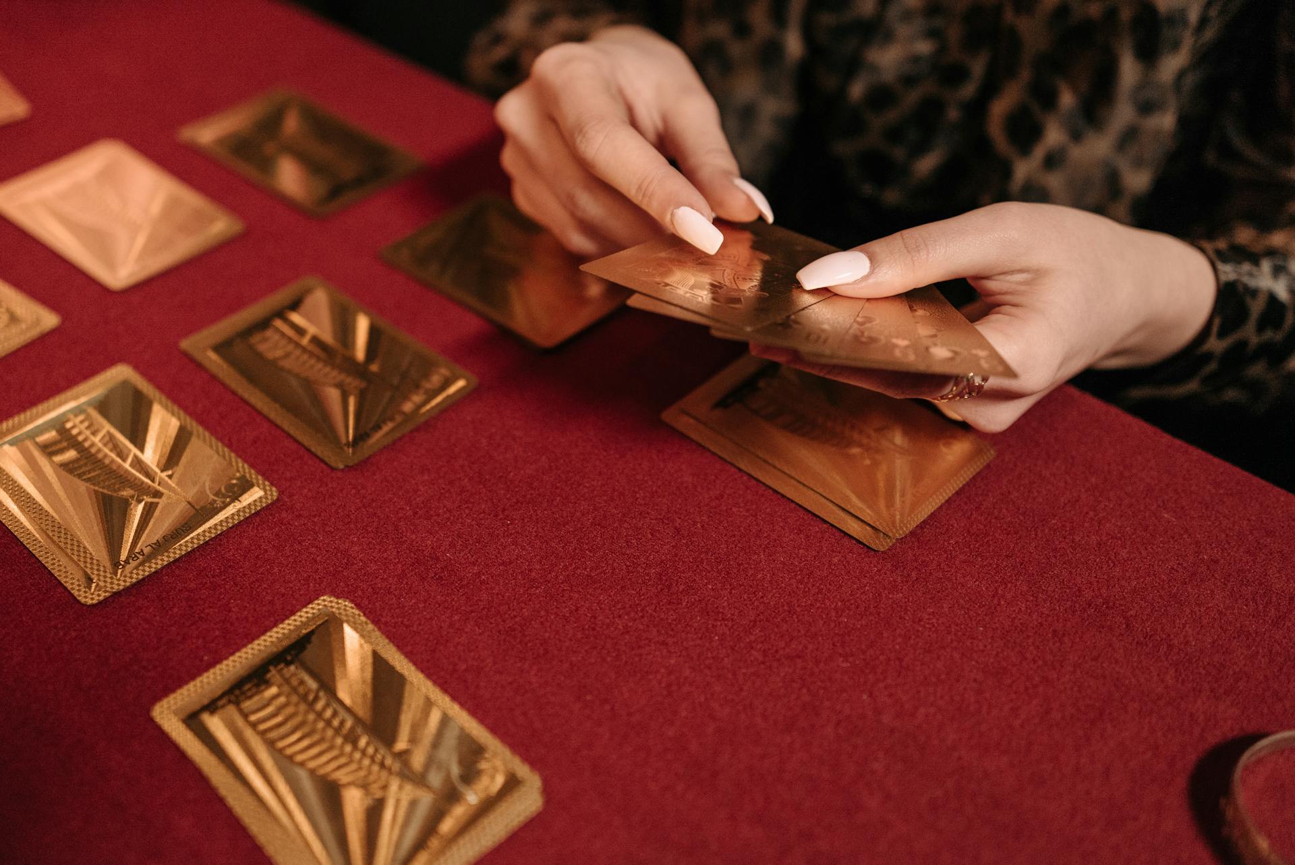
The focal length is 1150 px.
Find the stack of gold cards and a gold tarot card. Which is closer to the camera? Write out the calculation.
Stack of gold cards: at (798, 312), depth ≈ 31.2 cm
Gold tarot card: at (833, 446), depth ≈ 34.7 cm
Compare the depths: 31.2 < 34.7
Answer: stack of gold cards
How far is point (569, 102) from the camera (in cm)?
38.6
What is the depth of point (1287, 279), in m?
0.392
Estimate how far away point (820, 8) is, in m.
0.438
